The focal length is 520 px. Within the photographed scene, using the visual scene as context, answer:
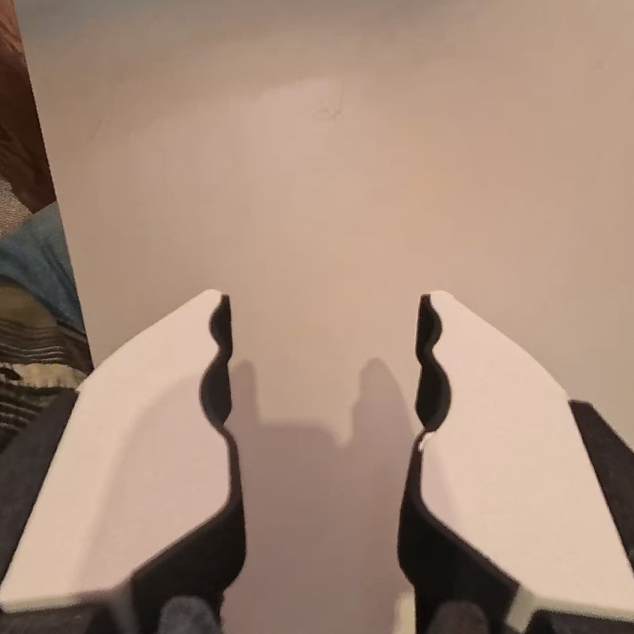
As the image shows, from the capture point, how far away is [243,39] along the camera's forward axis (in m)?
0.339

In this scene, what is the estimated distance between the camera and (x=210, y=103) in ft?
1.052

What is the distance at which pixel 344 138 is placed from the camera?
0.295m

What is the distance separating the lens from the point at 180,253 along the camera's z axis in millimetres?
280

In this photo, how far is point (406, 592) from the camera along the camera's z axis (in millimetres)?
199

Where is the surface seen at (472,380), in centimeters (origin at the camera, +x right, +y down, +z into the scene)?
(2.9, 1.2, 9.5)

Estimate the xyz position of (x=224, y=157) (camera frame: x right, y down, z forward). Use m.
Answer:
(-0.051, -0.090, 0.302)

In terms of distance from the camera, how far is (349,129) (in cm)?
29.8

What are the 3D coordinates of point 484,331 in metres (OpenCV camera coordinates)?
(0.036, 0.003, 0.110)

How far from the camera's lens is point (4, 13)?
0.737 metres

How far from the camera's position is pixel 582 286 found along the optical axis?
0.787 feet

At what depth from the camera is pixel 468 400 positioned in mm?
90
